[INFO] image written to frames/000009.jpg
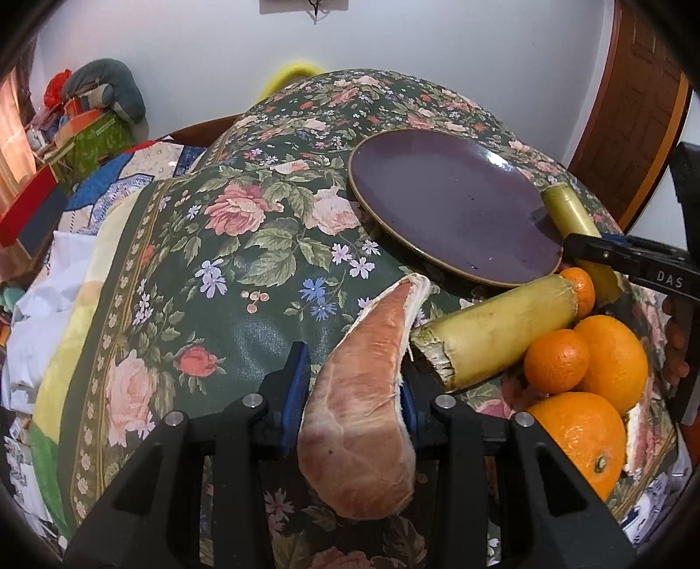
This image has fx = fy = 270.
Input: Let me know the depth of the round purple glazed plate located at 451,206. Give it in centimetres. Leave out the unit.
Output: 20.1
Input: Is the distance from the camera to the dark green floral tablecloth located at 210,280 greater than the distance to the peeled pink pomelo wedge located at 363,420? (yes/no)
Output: Yes.
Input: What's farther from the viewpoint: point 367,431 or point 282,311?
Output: point 282,311
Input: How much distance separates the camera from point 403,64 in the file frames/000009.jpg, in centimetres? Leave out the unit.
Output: 104.7
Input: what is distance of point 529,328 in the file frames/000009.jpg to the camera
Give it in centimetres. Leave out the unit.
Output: 10.8
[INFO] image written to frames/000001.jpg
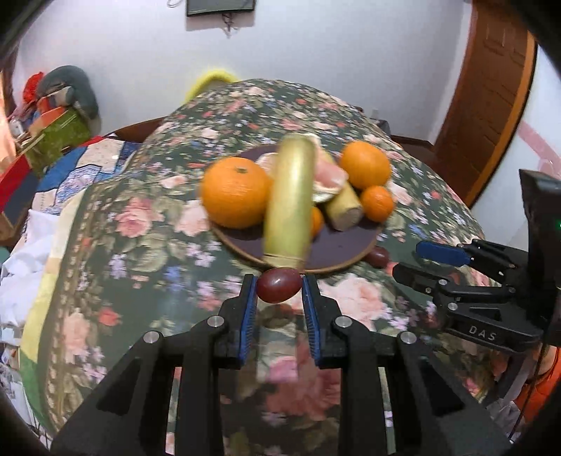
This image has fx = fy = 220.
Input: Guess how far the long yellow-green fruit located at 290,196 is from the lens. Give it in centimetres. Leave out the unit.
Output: 15.6
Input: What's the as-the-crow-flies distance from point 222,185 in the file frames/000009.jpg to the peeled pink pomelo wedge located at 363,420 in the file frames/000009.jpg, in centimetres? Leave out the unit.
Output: 19.6
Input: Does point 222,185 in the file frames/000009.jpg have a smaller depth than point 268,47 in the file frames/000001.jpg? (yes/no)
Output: Yes.
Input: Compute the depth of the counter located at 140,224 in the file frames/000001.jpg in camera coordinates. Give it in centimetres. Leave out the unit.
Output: 18.5
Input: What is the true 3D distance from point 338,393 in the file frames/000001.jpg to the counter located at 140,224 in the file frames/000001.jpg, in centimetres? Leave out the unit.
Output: 22.9
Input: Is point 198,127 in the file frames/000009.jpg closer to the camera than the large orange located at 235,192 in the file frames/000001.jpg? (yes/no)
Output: No.
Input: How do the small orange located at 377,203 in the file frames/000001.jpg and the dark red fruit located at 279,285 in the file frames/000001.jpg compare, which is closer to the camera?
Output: dark red fruit
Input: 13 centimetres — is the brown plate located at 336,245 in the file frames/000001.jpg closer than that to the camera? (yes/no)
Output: No.
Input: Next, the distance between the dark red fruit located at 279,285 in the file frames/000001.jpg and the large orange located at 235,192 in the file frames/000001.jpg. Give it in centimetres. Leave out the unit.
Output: 8.4
